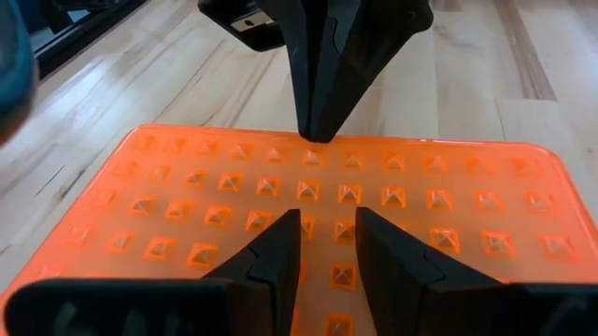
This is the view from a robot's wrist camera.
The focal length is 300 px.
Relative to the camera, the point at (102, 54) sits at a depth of three hundred four millimetres.
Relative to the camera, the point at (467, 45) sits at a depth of two hundred forty-six millimetres.
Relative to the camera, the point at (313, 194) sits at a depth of one hundred thirty-four millimetres.
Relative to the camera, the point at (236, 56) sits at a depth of two hundred seventy-four millimetres.
